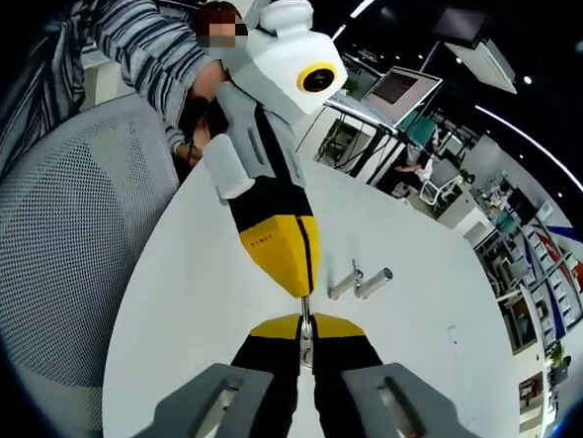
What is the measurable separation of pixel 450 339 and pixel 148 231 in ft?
1.94

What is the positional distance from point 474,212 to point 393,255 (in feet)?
10.46

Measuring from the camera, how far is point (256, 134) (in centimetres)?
11.0

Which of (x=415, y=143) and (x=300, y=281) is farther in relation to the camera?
(x=415, y=143)

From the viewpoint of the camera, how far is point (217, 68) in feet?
0.35

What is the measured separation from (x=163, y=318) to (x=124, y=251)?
0.11 meters

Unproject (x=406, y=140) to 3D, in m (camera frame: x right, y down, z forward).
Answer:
(1.011, -0.694, 1.550)

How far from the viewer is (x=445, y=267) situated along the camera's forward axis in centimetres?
47.4

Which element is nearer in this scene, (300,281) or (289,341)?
(289,341)

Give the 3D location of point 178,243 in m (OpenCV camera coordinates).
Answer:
(-0.143, 0.031, 0.235)

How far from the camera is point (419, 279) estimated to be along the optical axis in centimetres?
38.3

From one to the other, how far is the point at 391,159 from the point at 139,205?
7.228ft

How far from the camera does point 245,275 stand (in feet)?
0.81

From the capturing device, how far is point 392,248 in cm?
41.9

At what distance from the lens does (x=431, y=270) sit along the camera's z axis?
0.43 m

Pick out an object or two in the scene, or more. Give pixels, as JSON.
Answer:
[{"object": "cotter pin", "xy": [305, 338]}]

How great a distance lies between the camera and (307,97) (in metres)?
0.13
